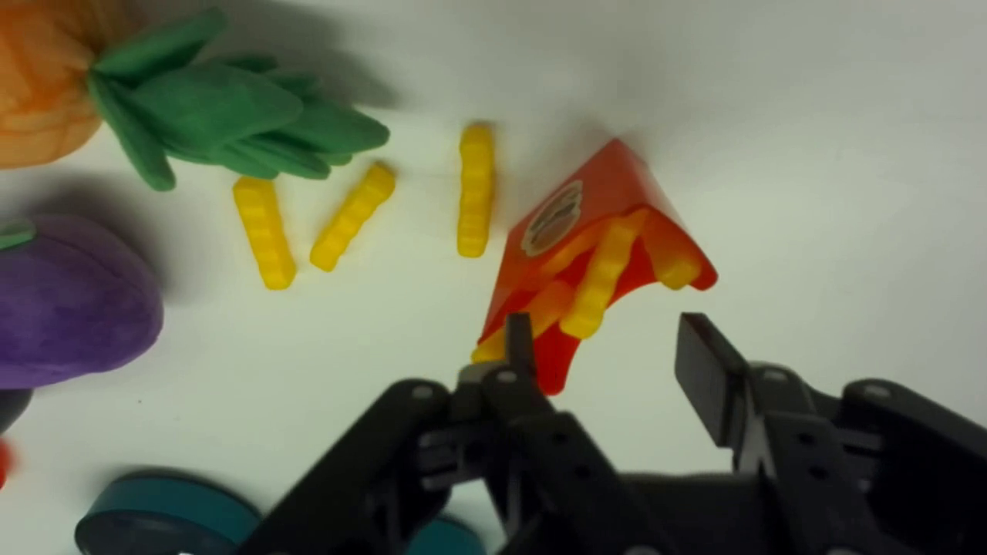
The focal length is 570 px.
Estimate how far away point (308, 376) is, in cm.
30.3
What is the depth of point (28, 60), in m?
0.146
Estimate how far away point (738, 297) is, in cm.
26.0
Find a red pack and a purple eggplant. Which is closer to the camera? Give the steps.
Red pack: pixel (616, 181), depth: about 18.5 cm
Purple eggplant: pixel (72, 301), depth: about 21.0 cm
Depths: 18.5 < 21.0
Answer: red pack
